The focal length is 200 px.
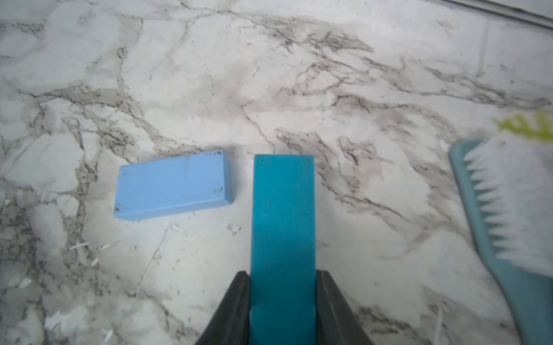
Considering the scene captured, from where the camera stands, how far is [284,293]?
0.261ft

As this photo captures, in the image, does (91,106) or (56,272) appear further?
(91,106)

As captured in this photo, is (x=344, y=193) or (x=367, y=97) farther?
(x=367, y=97)

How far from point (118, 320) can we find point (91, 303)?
18 mm

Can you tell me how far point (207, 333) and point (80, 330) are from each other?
0.090 meters

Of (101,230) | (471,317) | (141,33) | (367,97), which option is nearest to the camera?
(471,317)

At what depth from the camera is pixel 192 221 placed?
11.5 centimetres

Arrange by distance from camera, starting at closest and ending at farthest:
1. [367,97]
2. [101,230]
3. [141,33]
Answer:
1. [101,230]
2. [367,97]
3. [141,33]

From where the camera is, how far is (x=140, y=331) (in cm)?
9.9

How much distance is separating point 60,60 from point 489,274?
0.321 meters

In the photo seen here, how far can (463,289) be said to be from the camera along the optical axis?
0.098m

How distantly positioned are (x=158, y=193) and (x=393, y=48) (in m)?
0.187

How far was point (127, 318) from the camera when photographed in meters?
0.101

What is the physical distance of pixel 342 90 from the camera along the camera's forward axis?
0.140 meters

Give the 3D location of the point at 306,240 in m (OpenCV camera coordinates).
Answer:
(0.013, 0.027, 0.084)

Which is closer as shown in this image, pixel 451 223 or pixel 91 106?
pixel 451 223

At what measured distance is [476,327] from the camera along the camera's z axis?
3.67 inches

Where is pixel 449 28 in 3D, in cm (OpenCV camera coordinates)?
(13.7, -10.6, 15.4)

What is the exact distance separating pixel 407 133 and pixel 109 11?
26.7cm

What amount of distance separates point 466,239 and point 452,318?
3.8cm

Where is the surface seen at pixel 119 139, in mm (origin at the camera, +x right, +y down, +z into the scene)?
(-107, -21, 135)

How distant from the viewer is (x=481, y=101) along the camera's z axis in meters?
0.132

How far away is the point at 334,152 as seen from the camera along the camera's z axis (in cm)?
12.5
